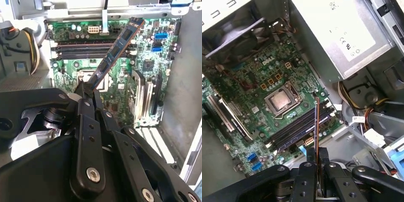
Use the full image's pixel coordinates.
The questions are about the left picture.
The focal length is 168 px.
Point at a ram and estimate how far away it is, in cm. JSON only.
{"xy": [119, 45], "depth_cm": 14.3}
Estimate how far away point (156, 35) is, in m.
0.311
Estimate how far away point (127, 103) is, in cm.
35.6
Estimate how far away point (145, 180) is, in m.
0.070
